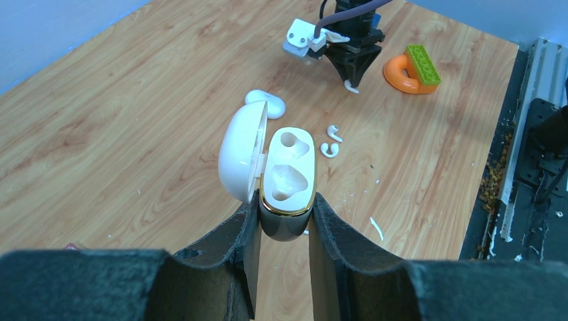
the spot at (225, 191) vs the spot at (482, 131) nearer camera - The spot at (225, 191)
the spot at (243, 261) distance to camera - 0.08 meters
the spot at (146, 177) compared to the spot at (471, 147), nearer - The spot at (146, 177)
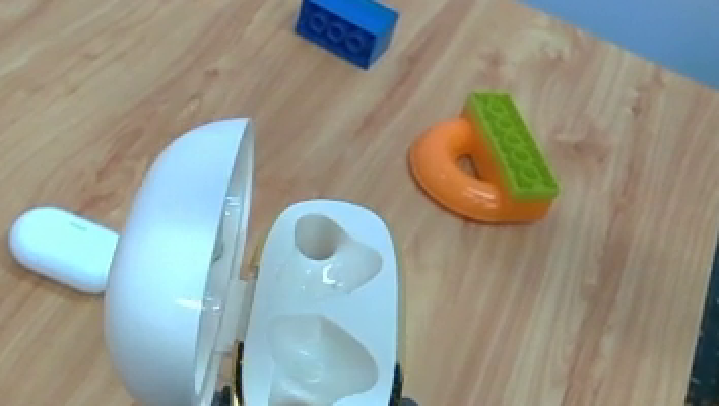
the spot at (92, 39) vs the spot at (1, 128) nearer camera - The spot at (1, 128)
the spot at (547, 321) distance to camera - 0.54 meters
